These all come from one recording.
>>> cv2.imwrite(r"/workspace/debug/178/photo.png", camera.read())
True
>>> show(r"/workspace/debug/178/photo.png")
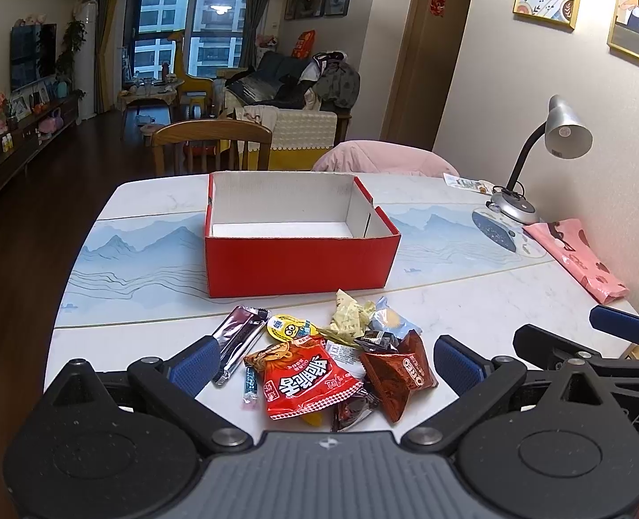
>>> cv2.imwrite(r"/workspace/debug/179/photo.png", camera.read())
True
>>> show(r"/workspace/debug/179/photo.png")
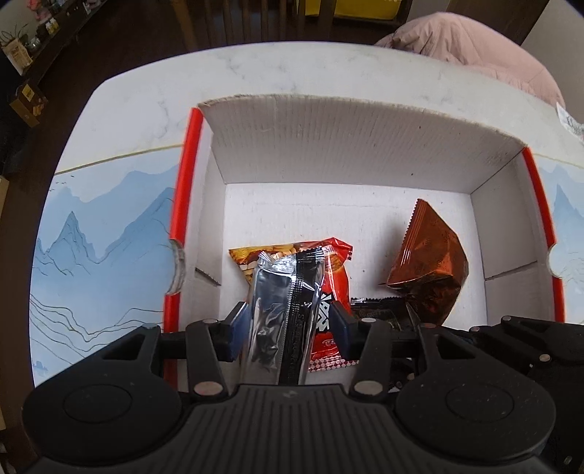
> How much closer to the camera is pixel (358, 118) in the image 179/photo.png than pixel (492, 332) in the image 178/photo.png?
12.5 in
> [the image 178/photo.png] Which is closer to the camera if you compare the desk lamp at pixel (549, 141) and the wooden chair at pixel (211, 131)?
the desk lamp
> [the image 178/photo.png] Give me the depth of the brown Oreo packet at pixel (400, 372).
14.0 in
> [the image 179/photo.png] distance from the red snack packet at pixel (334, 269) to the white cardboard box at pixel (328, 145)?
3.9 in
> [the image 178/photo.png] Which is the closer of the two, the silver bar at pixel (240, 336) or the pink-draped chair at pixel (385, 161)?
the silver bar
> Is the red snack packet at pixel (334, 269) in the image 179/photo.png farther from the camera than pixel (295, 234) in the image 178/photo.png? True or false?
false
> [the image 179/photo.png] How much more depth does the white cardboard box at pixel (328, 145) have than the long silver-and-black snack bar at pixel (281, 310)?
1.1 in
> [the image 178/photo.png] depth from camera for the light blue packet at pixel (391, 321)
18.4 in
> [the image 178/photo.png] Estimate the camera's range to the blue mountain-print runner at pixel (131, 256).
20.1 in
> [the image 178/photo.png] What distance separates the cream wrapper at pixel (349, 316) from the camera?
16.7 in
